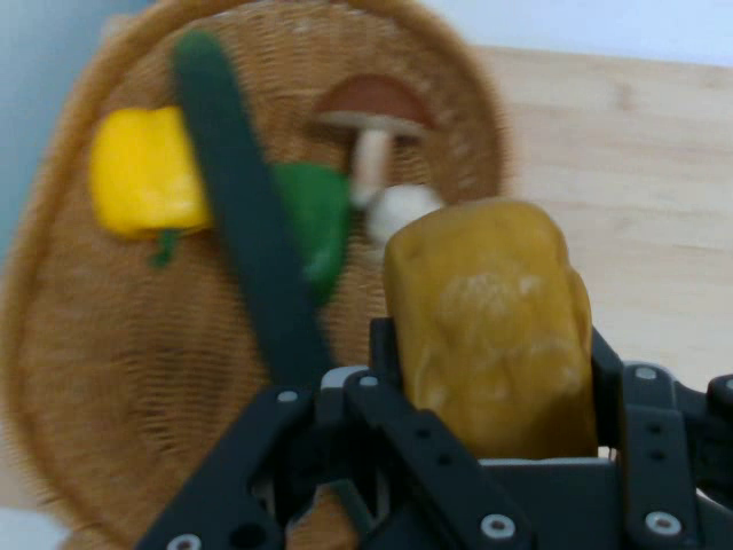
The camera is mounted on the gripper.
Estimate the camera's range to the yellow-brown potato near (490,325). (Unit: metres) About 0.154 metres
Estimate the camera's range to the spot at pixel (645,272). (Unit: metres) About 0.426 metres
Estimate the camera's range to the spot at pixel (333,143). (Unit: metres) About 0.429 metres
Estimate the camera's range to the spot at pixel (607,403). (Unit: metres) About 0.154 metres
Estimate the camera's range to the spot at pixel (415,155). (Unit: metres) About 0.421 metres
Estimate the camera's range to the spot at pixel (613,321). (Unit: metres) About 0.418 metres
